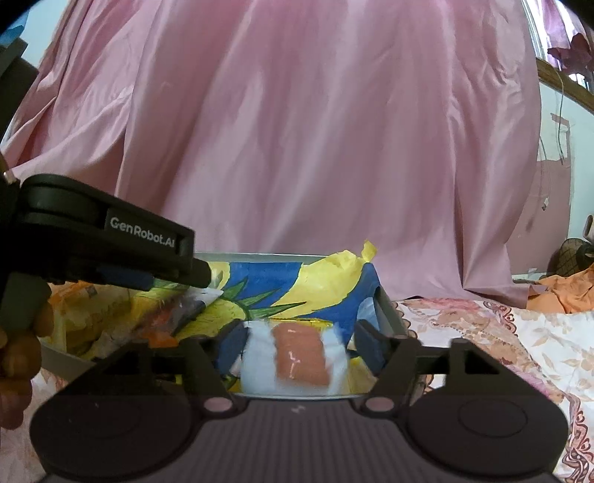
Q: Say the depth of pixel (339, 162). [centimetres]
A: 38.0 cm
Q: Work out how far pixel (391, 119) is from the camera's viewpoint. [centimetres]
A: 37.4 cm
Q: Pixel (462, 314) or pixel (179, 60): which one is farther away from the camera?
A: Pixel (179, 60)
